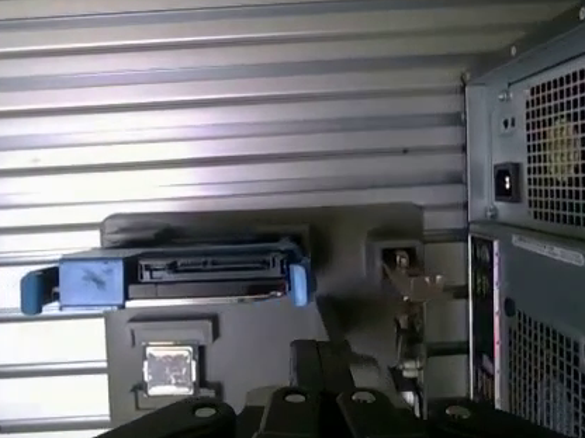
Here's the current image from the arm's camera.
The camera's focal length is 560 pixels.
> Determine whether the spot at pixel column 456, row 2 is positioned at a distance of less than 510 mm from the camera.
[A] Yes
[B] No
[A] Yes
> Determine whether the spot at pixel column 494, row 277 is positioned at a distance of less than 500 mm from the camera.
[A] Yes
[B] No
[A] Yes
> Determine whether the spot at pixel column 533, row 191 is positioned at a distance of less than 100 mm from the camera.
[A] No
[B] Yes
[A] No
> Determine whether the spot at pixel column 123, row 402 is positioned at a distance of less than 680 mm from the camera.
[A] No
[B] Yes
[B] Yes
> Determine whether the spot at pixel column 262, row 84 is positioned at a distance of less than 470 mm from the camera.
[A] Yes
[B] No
[A] Yes
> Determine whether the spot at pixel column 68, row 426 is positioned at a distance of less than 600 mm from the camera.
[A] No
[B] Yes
[B] Yes
